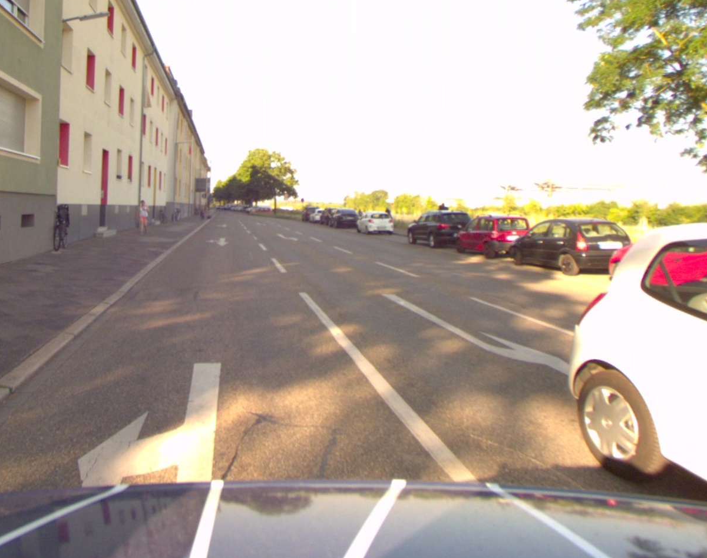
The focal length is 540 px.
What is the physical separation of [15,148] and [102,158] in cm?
862

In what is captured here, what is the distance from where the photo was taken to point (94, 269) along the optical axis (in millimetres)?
11728

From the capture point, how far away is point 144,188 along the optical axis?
2950cm

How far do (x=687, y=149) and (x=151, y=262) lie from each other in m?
19.2

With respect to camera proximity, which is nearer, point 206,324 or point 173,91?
point 206,324

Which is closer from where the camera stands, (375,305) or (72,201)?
(375,305)

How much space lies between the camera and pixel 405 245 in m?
27.7

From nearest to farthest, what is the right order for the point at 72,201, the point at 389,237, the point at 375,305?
the point at 375,305, the point at 72,201, the point at 389,237

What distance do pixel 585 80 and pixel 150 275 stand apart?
1407 cm

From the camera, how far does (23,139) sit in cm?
1126

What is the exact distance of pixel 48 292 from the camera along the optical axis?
8.53 metres

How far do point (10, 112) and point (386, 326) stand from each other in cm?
956

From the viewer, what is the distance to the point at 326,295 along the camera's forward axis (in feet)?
32.8

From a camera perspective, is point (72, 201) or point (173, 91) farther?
point (173, 91)

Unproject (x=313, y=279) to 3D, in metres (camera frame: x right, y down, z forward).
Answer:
(-1.02, 0.00, 12.05)

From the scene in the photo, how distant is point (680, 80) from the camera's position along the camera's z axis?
19.0m

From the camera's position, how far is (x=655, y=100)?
2041 cm

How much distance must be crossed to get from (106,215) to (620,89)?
61.2ft

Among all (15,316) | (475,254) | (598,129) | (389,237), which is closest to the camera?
(15,316)

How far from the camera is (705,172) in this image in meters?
22.2

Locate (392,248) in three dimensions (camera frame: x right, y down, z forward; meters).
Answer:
(1.29, -1.36, 24.11)

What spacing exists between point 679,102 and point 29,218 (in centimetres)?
1966

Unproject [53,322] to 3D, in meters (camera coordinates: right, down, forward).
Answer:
(-4.13, 0.65, 6.71)
